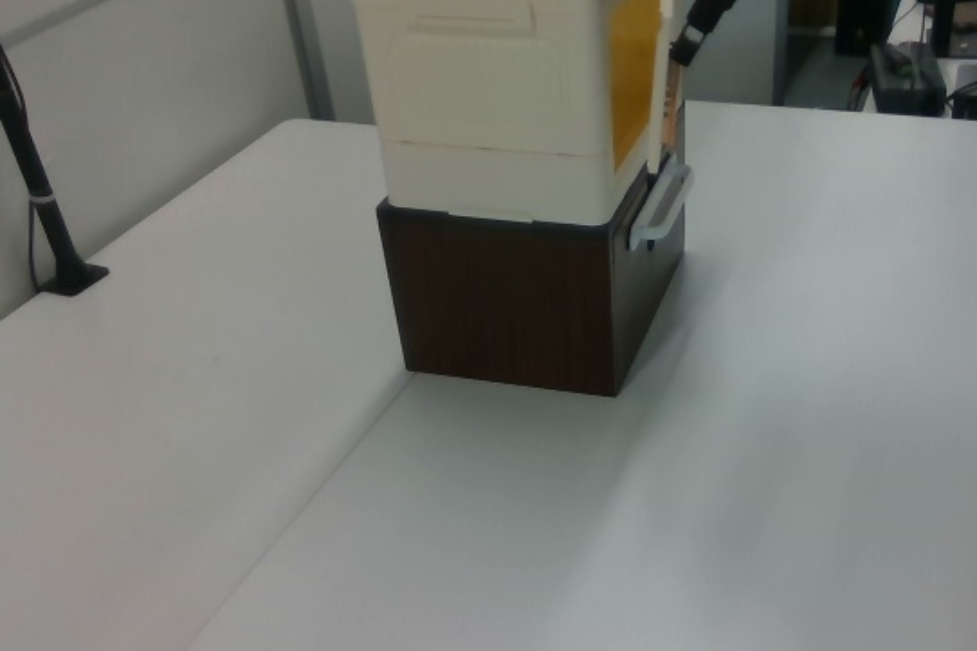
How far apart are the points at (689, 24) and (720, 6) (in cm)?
5.9
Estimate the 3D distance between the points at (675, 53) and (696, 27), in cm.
3.2
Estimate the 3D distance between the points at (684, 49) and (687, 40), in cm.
1.0
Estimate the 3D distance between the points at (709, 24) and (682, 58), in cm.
5.1
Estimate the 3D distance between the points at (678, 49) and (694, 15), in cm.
4.3
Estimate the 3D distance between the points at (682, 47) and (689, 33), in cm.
1.5
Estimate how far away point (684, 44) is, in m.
1.019
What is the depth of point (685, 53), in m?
1.023
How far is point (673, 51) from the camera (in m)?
1.032
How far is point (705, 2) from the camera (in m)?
0.965
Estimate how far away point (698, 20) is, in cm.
98.8
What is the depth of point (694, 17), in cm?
98.7
